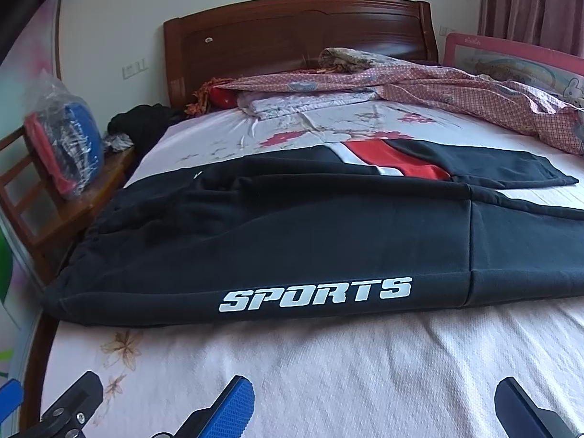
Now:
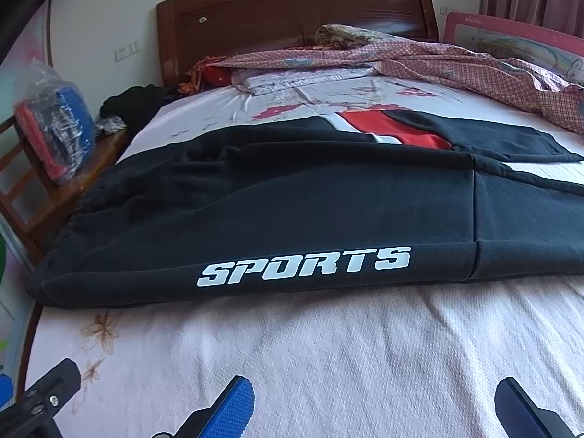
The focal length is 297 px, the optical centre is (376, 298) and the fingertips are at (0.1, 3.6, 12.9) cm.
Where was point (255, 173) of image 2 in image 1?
[266, 204]
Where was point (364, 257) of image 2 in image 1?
[370, 287]
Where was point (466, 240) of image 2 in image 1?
[462, 270]
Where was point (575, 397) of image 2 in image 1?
[562, 410]
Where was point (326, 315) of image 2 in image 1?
[337, 339]
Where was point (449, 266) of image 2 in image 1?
[446, 295]
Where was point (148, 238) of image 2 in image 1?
[165, 262]
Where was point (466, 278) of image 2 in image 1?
[461, 304]
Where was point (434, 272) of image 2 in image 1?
[432, 300]
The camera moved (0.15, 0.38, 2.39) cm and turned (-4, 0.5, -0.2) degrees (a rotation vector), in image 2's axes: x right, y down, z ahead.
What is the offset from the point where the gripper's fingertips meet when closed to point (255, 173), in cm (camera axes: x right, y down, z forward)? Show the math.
In image 1: (266, 204)
Lens distortion: too large to triangulate
Estimated depth ≈ 27.8 cm
Right of the camera ≈ -13.0 cm
Down from the camera ≈ -13.3 cm
From the fingertips = (right, down, depth) - fingertips = (-13.0, -13.3, 27.8) - (0.1, 3.6, 12.9) = (-13.1, -16.9, 14.9) cm
Between the fingers? no
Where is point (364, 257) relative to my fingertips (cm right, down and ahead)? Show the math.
In image 1: (370, 287)
Lens distortion: small
With the camera's turn undone = (370, 287) rotated by (4, -0.5, 0.2) degrees = (367, 266)
Parallax in y = 266 - 257 = 9 px, too small to triangulate
Estimated depth ≈ 18.4 cm
Right of the camera = (x - centre x) × depth / focal length = (364 - 376) × 18.4 / 297 = -0.7 cm
Down from the camera = (y - centre y) × depth / focal length = (257 - 298) × 18.4 / 297 = -2.5 cm
From the fingertips = (right, down, depth) - fingertips = (-0.7, -2.5, 18.4) - (0.1, 3.6, 12.9) = (-0.8, -6.1, 5.5) cm
Between the fingers? no
